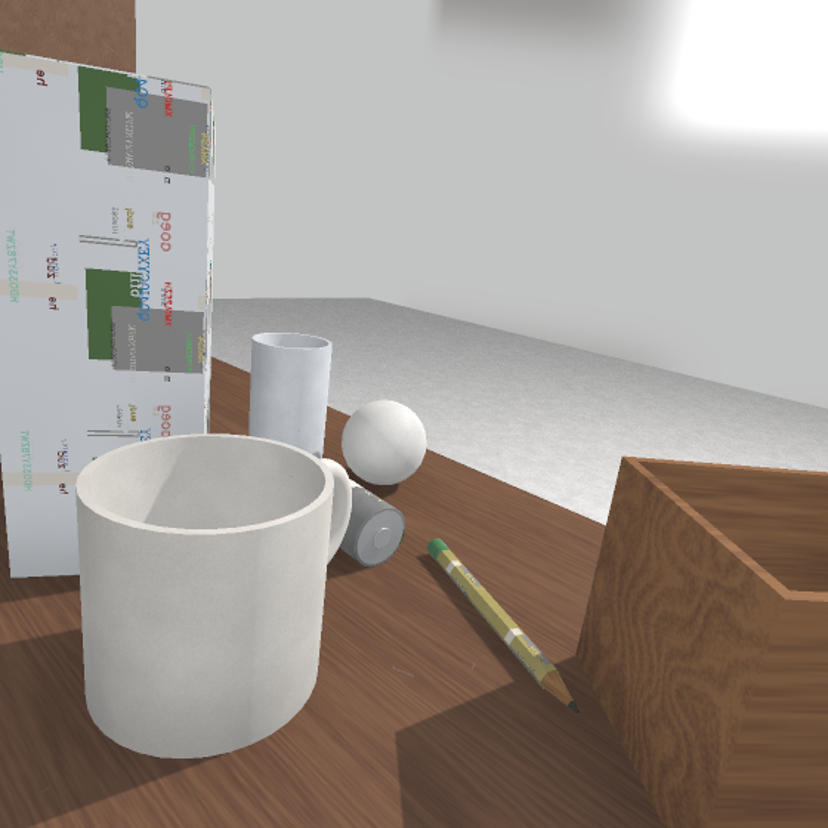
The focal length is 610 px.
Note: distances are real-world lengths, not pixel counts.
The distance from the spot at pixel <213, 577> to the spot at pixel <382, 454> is 21.2 centimeters.
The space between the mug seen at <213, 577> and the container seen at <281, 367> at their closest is 12.3 centimeters.
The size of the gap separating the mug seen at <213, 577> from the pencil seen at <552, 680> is 6.1 centimeters.
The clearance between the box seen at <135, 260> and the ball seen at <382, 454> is 8.4 centimeters.
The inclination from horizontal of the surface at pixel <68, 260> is 90 deg.
